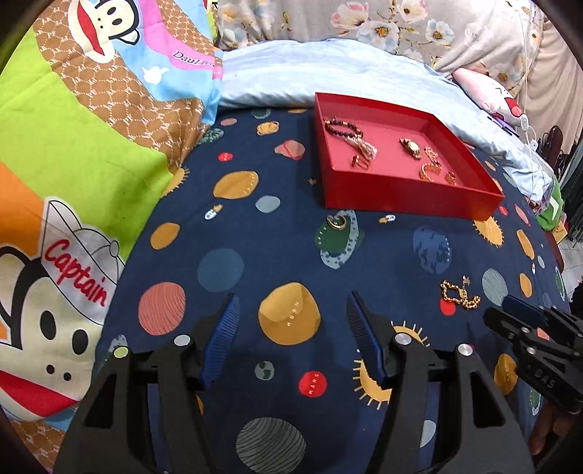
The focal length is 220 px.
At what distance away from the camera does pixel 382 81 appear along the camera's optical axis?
47.6cm

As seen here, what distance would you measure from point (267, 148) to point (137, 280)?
0.764 feet

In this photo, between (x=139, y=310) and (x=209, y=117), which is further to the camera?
(x=209, y=117)

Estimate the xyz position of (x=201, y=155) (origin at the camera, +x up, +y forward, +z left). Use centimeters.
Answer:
(11.9, 29.3, 13.1)

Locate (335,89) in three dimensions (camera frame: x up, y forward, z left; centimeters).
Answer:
(29.5, 37.6, -8.7)

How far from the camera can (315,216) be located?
0.220m

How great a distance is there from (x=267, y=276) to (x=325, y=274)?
0.157 feet

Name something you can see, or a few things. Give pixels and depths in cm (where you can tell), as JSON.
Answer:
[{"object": "gold ring", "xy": [336, 222]}, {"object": "pale blue pillow", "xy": [328, 69], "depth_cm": 49.1}, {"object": "gold chain bracelet", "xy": [460, 294]}, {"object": "gold watch", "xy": [411, 148], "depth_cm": 29.7}, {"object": "red tray", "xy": [401, 199], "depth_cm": 20.8}, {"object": "dark bead bracelet", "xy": [343, 129]}]

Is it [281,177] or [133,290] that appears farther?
[281,177]

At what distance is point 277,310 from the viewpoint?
0.537 ft

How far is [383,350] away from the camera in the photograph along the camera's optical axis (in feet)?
0.228

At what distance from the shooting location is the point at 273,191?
24.0 centimetres

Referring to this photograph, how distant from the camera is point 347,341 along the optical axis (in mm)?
150

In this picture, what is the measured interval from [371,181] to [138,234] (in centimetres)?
24.6

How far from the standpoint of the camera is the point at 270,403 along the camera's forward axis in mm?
122

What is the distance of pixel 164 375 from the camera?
5.3 centimetres

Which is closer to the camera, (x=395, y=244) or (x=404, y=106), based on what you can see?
(x=395, y=244)

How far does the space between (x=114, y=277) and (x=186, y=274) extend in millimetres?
90
